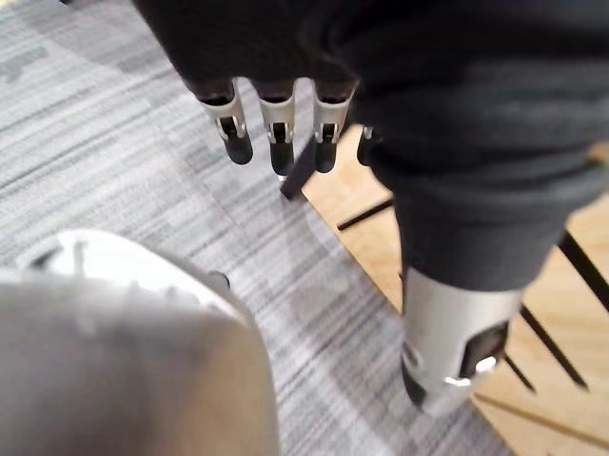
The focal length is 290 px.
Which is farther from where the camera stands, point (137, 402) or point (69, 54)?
point (69, 54)

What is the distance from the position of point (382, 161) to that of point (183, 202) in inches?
24.47

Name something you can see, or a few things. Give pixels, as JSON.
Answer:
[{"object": "stand", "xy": [381, 229]}]

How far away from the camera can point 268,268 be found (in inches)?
25.12

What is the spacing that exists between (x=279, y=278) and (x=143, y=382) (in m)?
0.52

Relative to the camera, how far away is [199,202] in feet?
2.06

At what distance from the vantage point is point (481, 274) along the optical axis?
67 mm

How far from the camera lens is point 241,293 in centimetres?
61.2

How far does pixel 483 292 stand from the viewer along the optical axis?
2.74 inches

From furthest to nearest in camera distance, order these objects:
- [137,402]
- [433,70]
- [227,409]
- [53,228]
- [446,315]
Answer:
1. [53,228]
2. [227,409]
3. [137,402]
4. [446,315]
5. [433,70]

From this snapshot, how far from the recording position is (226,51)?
75 mm

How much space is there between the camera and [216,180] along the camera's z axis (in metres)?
0.65

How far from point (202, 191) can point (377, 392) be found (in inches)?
23.02

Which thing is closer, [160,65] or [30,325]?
[30,325]

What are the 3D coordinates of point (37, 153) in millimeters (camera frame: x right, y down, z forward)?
(-532, -159, 560)

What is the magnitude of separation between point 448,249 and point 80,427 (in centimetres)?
12.4

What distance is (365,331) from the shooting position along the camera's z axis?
66.3 cm

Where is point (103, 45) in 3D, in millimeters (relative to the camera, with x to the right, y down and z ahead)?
(-457, -415, 633)
